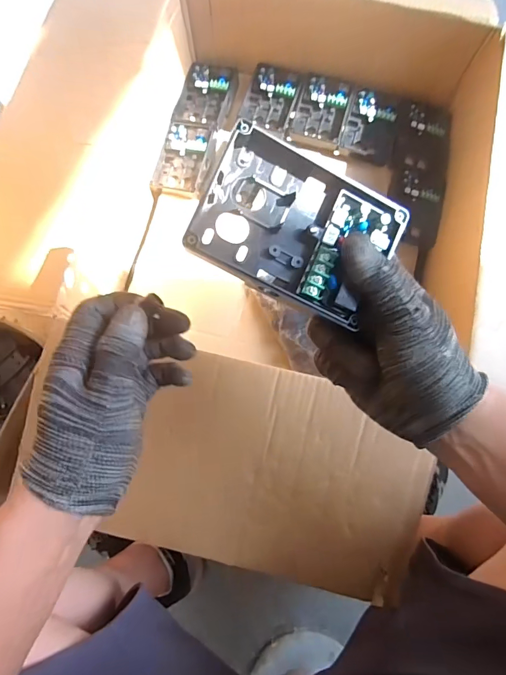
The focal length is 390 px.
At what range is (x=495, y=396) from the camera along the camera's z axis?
0.249m

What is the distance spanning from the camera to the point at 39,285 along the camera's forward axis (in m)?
0.486

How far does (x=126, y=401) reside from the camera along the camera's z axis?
0.242m

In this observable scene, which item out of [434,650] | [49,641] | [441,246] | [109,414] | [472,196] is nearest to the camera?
[109,414]

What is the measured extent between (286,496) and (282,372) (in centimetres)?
13.8

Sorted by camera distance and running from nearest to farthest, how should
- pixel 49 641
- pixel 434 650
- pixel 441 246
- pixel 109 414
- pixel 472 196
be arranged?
pixel 109 414 → pixel 49 641 → pixel 434 650 → pixel 472 196 → pixel 441 246

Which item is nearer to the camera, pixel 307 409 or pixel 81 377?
pixel 81 377

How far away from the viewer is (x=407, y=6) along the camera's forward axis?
553 mm

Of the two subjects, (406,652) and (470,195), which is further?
(470,195)

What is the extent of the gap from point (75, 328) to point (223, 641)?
2.131ft

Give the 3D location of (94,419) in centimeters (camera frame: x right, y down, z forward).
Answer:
(-9.3, 4.9, 23.0)

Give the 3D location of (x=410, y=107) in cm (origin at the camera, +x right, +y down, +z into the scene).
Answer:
(26.8, -39.1, 66.1)

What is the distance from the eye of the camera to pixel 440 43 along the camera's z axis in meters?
0.590

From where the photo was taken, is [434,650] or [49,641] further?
[434,650]

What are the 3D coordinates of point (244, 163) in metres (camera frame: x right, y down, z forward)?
(-0.006, -0.111, 0.249)

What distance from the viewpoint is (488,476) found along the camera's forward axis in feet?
0.818

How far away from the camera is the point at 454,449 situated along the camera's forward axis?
25.6 cm

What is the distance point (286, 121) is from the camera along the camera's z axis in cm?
66.7

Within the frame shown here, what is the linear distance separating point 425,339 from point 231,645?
26.71 inches

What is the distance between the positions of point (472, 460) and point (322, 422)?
0.190m

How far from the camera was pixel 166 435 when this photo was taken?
434 mm

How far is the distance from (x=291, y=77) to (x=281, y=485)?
64.6 centimetres

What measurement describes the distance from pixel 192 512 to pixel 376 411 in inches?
10.55
